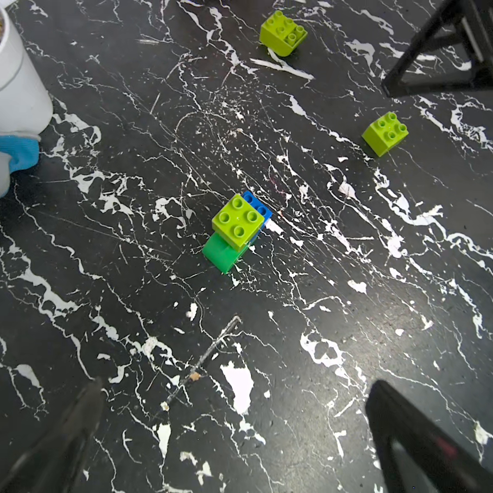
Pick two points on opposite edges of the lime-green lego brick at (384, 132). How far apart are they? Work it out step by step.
Actual size ≈ 3.2 cm
Edge pixels: (375, 121), (395, 145)
Apparent size = √((395 - 375)² + (145 - 121)²) = 31 px
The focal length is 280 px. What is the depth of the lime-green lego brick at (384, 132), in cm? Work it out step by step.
Distance from the camera = focal length × actual size / apparent size = 280 × 3.2 / 31 = 28.9 cm
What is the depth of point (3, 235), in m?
0.268
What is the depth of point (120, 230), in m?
0.276
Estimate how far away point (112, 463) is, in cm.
22.6
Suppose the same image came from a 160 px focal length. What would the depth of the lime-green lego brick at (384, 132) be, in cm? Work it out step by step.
Distance from the camera = focal length × actual size / apparent size = 160 × 3.2 / 31 = 16.5 cm
